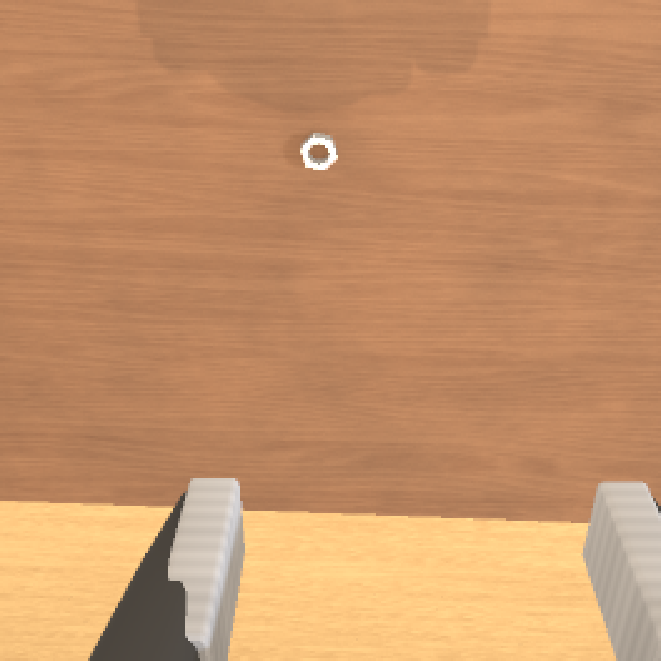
Q: How far is the nut seen at (314, 161) from my fingertips?
A: 21.5 cm
Q: What advance is still needed to bring the fingertips level with the surface at (657, 424)?
A: 21.8 cm
Q: What's the camera's distance to the surface at (554, 123)?
A: 30.9 cm
Q: fingertips to the surface at (271, 31), forward component along the gripper's pointing direction only?
A: 21.7 cm
